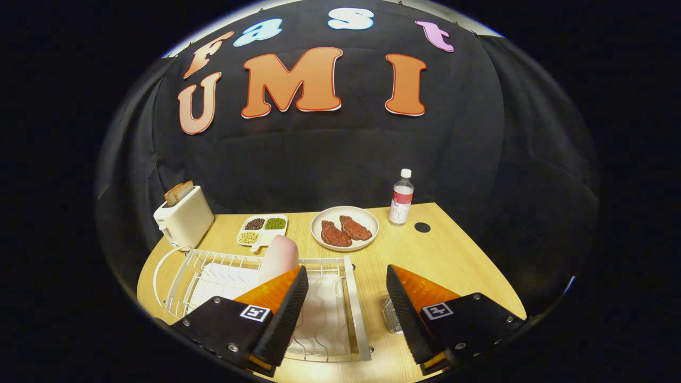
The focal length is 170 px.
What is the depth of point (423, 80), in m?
0.433
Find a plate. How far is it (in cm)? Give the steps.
Position in the image: (363, 217)
Edge pixels: (310, 229), (378, 229)
Apparent size = 378 - 310 = 68 px
True size ≈ 19.5 cm
Distance = focal length × true size / apparent size = 170 × 19.5 / 68 = 48.8 cm
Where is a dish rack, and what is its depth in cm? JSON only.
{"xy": [214, 273], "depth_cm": 30.0}
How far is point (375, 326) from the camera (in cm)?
21.8
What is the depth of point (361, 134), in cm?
54.2
